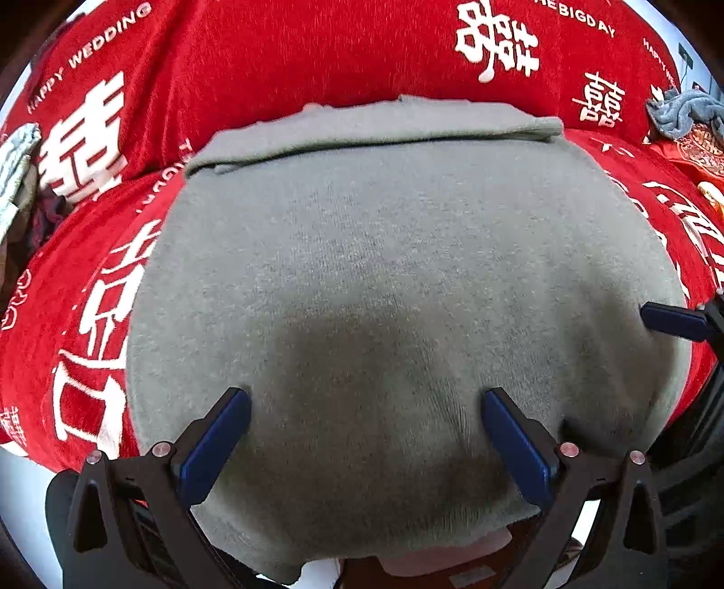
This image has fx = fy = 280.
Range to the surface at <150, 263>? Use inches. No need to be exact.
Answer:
Somewhere near 6 in.
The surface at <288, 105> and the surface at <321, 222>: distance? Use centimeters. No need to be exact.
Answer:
~37 cm
